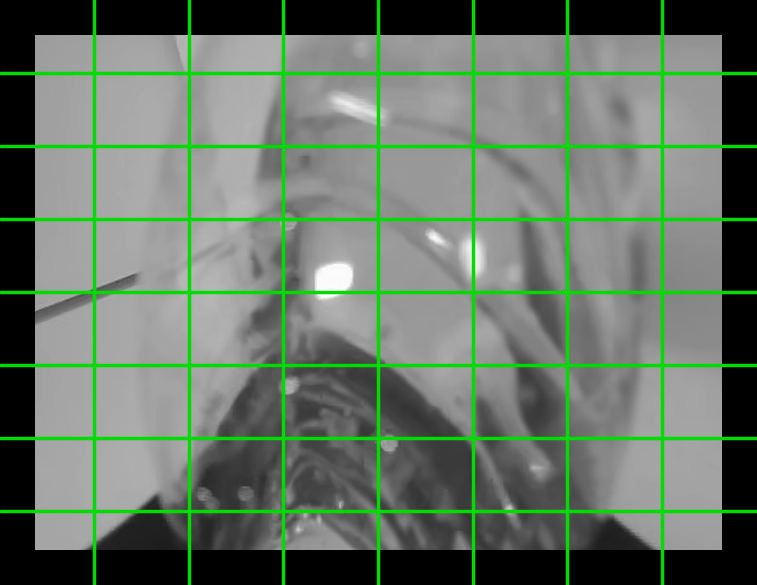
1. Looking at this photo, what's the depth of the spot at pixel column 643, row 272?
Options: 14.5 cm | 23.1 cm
23.1 cm
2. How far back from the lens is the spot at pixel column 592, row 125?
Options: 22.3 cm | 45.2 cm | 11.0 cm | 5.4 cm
22.3 cm
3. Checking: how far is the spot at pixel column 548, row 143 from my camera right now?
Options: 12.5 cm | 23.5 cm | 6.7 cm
23.5 cm
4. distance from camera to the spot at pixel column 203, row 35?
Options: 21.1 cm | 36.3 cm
36.3 cm
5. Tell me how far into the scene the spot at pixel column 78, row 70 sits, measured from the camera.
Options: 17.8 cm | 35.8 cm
35.8 cm
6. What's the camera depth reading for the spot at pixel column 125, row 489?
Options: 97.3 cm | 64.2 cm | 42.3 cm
42.3 cm
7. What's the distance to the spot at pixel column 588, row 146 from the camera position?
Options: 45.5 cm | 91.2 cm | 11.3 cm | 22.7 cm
22.7 cm
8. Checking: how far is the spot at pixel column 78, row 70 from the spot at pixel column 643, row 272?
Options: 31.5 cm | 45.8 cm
31.5 cm
